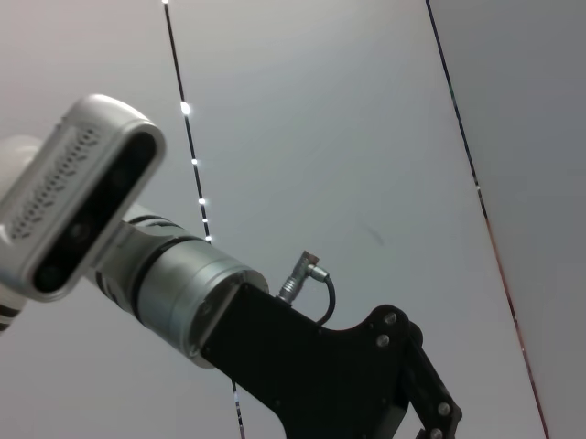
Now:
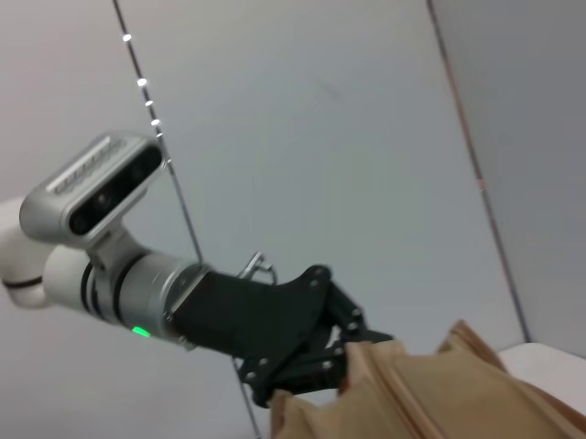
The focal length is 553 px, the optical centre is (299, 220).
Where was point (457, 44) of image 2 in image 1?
[502, 204]
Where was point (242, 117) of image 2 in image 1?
[291, 249]
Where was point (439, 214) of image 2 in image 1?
[478, 368]
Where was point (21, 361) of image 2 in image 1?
out of view
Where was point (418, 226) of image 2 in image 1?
[457, 378]
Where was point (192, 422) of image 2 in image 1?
out of view
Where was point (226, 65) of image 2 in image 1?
[282, 200]
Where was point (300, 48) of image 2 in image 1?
[353, 192]
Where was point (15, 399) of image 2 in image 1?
out of view
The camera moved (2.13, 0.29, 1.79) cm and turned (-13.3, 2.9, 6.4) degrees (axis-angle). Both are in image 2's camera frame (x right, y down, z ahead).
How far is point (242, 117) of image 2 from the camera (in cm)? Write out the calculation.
Match in image 1: (291, 249)
Lens distortion: small
With the camera's turn undone = (291, 249) rotated by (13.3, -2.9, -6.4) degrees = (259, 122)
Disparity in x = 259 − 242 = 17 px
Pixels from centre = 259 − 299 = -40 px
Depth = (focal length × move right − pixels from centre × move ahead) / disparity = (553 × 2.13 − (-40) × 1.79) / 17 = (1177.89 − (-71.6)) / 17 = 1249.49 / 17 = 73.5 cm
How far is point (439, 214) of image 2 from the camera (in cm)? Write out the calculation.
Match in image 1: (478, 368)
Lens distortion: small
With the camera's turn undone = (478, 368) rotated by (13.3, -2.9, -6.4) degrees = (450, 217)
Disparity in x = 450 − 439 = 11 px
Pixels from centre = 450 − 299 = 151 px
Depth = (focal length × move right − pixels from centre × move ahead) / disparity = (553 × 2.13 − 151 × 1.79) / 11 = (1177.89 − 270.29) / 11 = 907.6 / 11 = 82.5 cm
